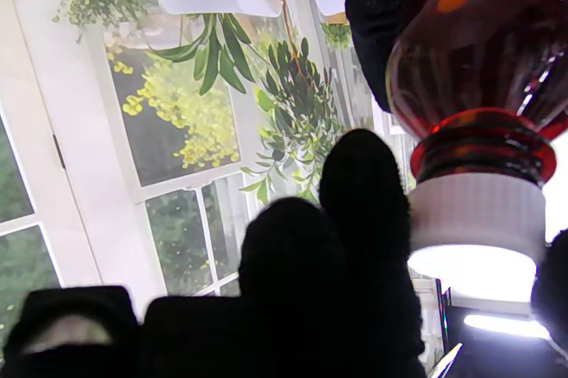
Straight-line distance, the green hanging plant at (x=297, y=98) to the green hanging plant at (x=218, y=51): 225 millimeters.
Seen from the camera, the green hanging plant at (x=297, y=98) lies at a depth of 799 millimeters.
